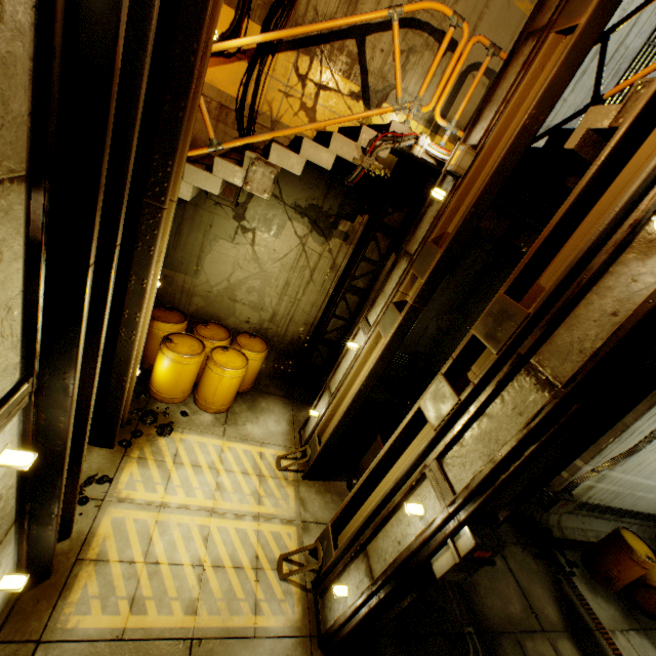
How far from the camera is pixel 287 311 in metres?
8.11

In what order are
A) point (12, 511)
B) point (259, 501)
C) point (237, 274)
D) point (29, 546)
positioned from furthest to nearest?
1. point (237, 274)
2. point (259, 501)
3. point (29, 546)
4. point (12, 511)

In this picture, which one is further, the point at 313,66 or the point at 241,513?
the point at 313,66

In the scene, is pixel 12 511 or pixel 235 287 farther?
pixel 235 287

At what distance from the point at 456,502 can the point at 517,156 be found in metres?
3.82

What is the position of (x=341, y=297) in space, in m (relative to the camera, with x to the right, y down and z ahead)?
(0.32, -0.69, 7.50)

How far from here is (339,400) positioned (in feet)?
19.6

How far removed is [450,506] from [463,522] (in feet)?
0.50

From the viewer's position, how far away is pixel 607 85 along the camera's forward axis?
21.6ft

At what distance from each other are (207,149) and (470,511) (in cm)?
527

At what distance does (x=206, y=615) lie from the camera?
404cm

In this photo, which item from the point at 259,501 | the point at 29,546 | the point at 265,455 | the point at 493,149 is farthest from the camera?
the point at 265,455

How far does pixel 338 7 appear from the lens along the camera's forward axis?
540cm

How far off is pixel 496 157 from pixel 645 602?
9.77 m

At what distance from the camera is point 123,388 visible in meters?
4.69

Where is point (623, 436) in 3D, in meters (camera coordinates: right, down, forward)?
(6.21, 2.27, 6.89)

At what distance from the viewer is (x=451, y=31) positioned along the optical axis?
424 cm

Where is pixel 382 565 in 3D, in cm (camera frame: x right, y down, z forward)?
(62, 267, 369)

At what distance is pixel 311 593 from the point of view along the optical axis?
4.73m

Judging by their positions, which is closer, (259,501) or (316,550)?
(316,550)

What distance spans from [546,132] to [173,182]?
496 cm

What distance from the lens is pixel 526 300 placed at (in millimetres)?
3105

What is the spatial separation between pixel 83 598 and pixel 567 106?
1114cm
